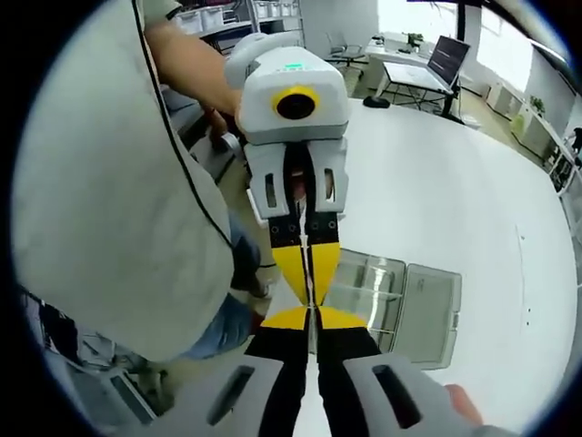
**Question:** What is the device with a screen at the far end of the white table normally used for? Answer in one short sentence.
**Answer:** It is normally used for computing tasks such as typing, browsing or running programs.

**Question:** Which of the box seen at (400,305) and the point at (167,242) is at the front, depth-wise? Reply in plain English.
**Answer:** Between the box seen at (400,305) and the point at (167,242), the one that comes first in depth is the point at (167,242).

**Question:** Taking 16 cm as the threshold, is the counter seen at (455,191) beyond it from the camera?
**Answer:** yes

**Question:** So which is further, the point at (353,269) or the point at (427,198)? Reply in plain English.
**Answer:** For the point at (353,269) versus the point at (427,198), the deeper object is the point at (427,198).

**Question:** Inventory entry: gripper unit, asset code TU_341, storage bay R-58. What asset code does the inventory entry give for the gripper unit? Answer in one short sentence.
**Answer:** The asset code given for the gripper unit is TU_341.

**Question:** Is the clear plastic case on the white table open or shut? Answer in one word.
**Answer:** Open

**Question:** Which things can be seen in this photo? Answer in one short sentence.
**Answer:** In view are two grippers with yellow and black tips, a white table, a clear plastic case, a laptop, a person in a light shirt, an office chair and some shelves.

